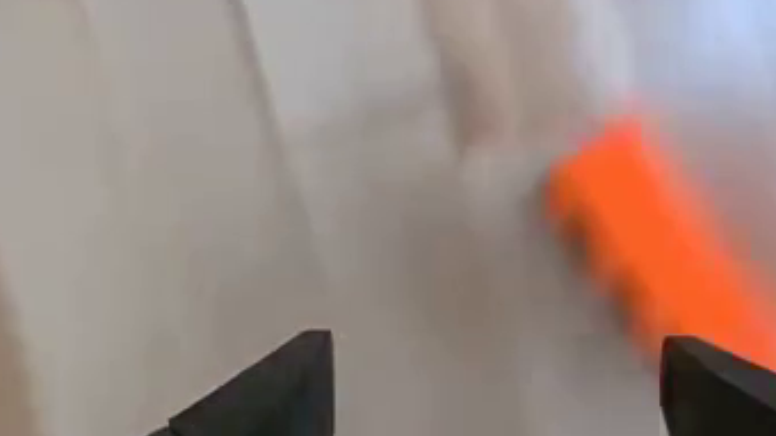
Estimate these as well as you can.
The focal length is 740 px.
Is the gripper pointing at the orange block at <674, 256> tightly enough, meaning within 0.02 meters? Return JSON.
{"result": false}

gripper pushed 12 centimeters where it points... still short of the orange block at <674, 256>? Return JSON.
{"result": false}

